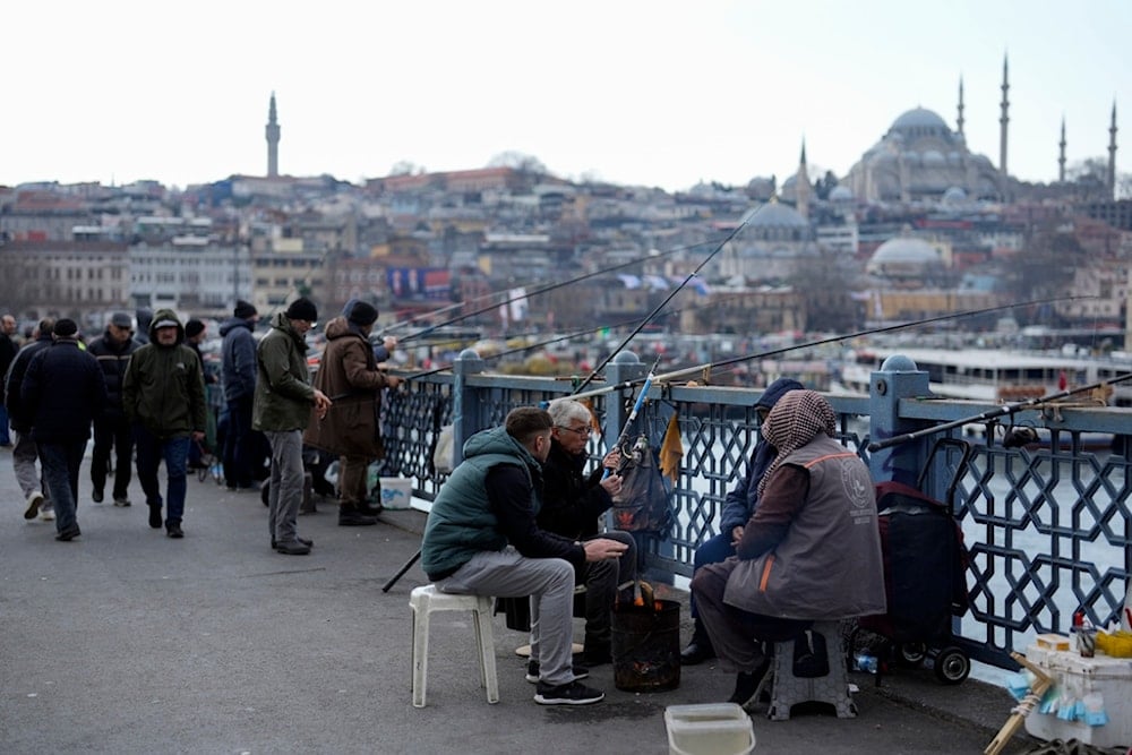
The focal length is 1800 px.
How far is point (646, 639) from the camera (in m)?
5.520
